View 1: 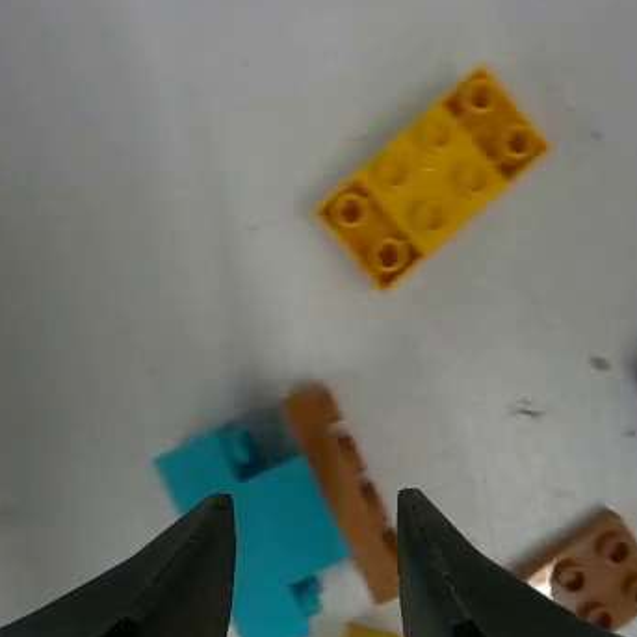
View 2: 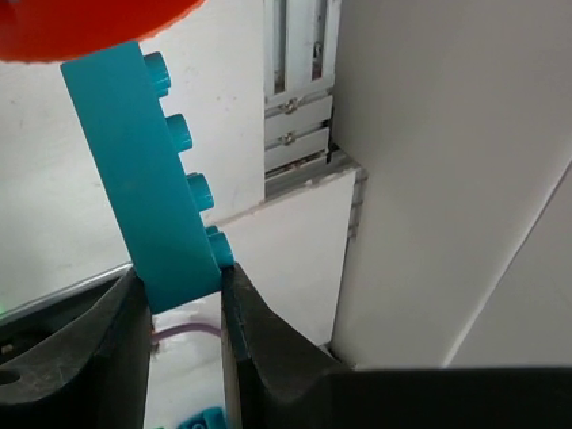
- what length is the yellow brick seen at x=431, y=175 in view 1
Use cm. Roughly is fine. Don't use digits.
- six centimetres
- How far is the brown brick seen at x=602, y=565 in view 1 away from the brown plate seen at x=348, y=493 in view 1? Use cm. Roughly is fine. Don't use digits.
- nine centimetres
